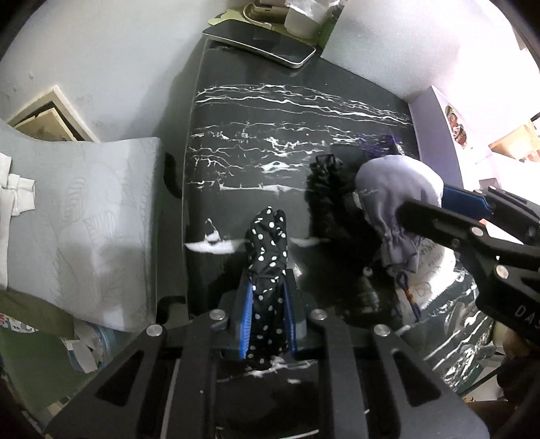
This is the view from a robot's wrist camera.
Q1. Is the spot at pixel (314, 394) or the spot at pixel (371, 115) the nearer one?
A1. The spot at pixel (314, 394)

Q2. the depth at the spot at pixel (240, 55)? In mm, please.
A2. 209 mm

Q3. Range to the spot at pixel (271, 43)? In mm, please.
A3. 212 mm

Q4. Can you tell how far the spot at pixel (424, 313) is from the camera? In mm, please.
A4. 177 mm

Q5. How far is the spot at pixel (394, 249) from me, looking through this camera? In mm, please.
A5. 120 mm

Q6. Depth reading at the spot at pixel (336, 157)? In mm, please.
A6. 192 mm

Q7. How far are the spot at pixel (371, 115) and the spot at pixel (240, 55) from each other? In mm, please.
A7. 187 mm

